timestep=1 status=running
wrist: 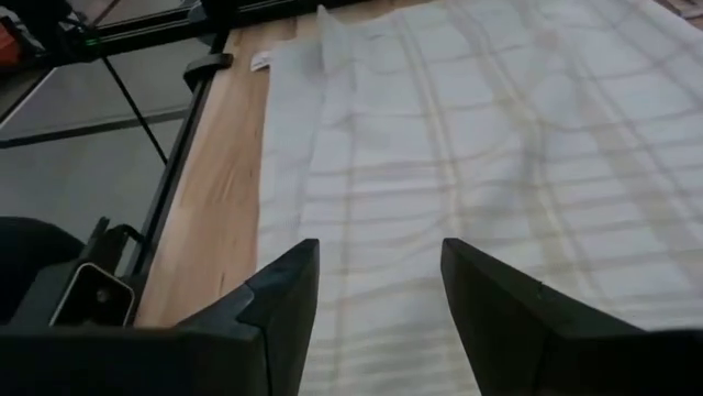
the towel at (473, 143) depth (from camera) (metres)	0.267
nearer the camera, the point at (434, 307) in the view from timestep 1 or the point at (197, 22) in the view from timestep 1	point at (434, 307) in the view from timestep 1
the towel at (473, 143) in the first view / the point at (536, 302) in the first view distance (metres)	0.217
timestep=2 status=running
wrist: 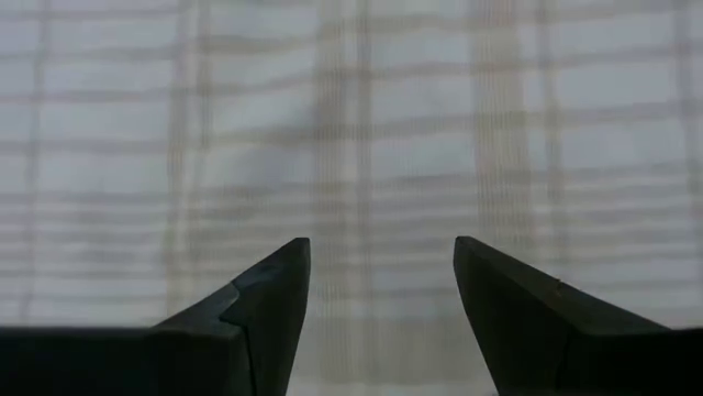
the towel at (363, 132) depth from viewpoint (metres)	0.141
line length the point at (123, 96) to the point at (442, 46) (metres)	0.135
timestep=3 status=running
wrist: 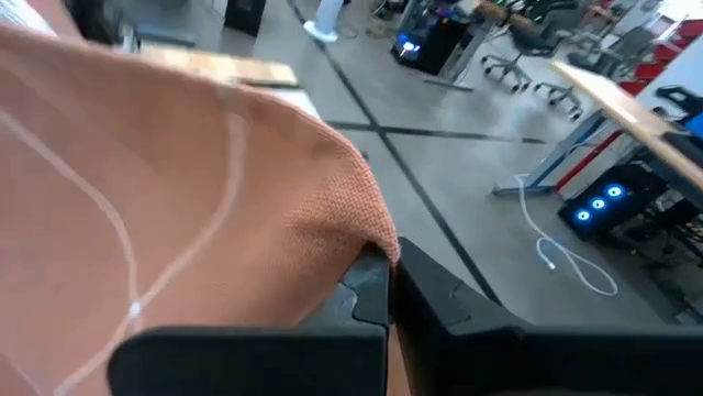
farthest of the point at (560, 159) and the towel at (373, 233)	point at (560, 159)
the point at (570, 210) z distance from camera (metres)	2.536
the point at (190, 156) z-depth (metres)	0.147
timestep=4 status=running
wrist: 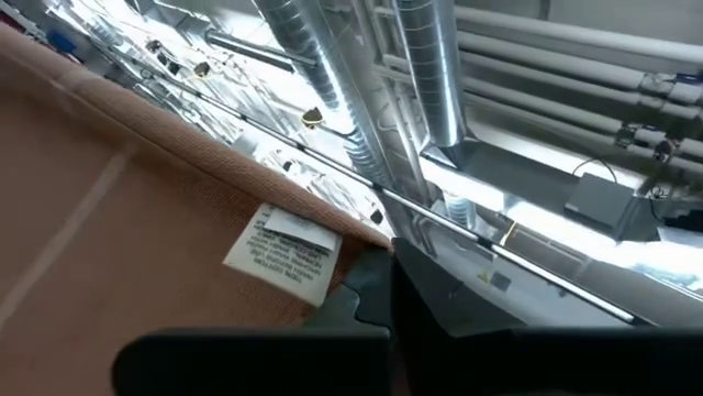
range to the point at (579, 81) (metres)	2.109
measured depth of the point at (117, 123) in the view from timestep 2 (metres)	0.150
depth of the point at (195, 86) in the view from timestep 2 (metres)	0.148
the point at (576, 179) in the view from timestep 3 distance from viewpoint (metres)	2.794
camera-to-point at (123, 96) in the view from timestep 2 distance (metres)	0.150
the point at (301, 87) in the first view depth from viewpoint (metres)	0.359
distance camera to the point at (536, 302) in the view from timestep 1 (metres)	0.067
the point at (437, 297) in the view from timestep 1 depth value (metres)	0.195
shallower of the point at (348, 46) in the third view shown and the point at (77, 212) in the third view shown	point at (77, 212) in the third view shown
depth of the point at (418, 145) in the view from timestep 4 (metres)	3.405
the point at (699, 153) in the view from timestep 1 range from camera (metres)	0.228
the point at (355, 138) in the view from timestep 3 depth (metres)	2.175
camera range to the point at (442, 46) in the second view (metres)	0.141
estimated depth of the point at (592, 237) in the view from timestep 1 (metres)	0.203
